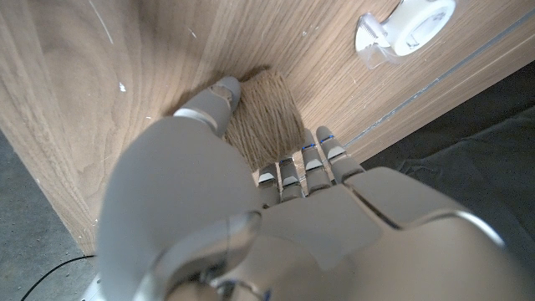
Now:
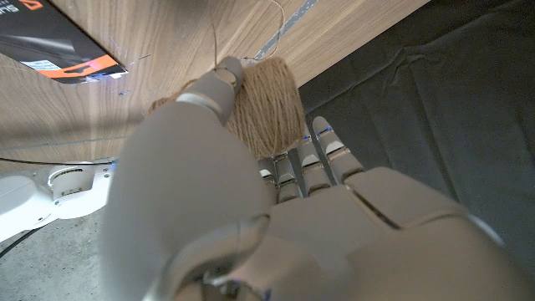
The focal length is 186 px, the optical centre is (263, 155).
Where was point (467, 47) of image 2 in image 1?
[456, 163]
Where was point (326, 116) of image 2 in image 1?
hidden
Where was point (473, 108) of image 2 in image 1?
[480, 210]
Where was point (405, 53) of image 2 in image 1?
[409, 164]
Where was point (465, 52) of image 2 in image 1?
[456, 166]
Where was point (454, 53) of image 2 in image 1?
[447, 166]
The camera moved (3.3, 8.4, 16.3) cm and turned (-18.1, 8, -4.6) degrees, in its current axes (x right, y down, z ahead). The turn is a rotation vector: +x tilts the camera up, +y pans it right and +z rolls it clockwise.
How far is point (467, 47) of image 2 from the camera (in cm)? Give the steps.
Match in image 1: (456, 163)
Lens distortion: small, but non-square pixels can throw off triangulation
Estimated depth: about 34.8 cm
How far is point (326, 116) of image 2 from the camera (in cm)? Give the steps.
Match in image 1: hidden, so can't triangulate
Estimated depth: about 56.8 cm
